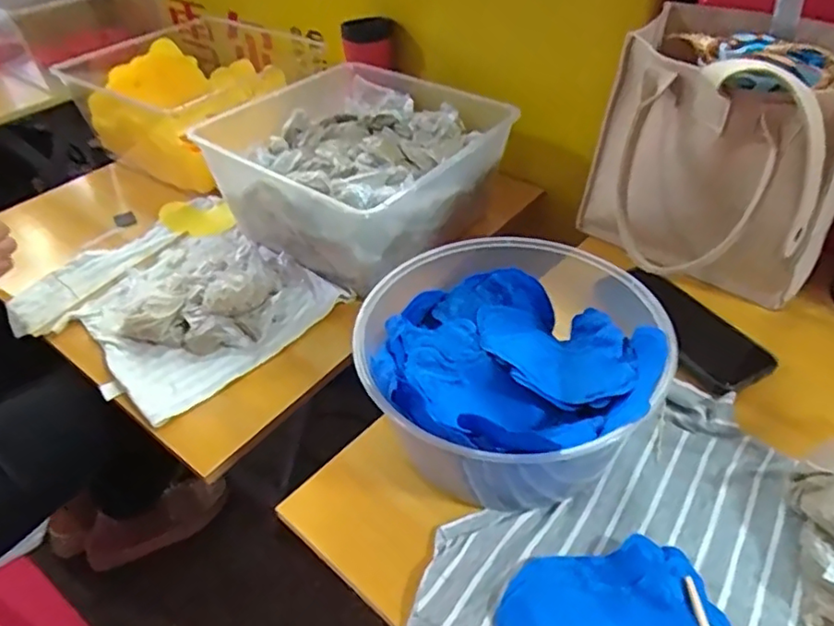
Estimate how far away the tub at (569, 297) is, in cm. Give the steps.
Edges: (353, 363), (676, 363)
Actual span ≈ 25.0 cm
Span in pixels = 676 - 353 = 323 px
Focal length ≈ 600 px
Distance from the camera = focal length × actual span / span in pixels = 600 × 25.0 / 323 = 46.4 cm
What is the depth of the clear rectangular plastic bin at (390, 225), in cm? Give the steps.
Edges: (256, 242), (503, 102)
Actual span ≈ 36.1 cm
Span in pixels = √((503 - 256)² + (242 - 102)²) = 284 px
Distance from the camera = focal length × actual span / span in pixels = 600 × 36.1 / 284 = 76.3 cm
